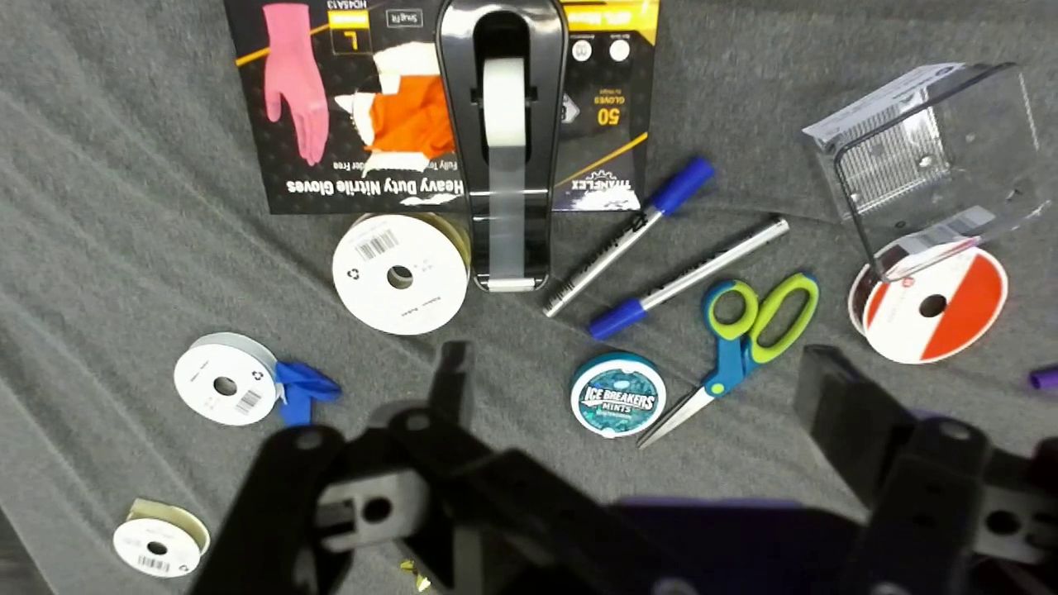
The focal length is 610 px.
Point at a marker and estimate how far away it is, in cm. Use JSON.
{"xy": [681, 187], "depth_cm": 42.3}
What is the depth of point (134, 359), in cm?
51.7
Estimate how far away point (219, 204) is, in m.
0.447
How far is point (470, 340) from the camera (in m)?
0.502
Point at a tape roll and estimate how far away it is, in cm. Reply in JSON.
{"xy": [398, 267], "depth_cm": 46.9}
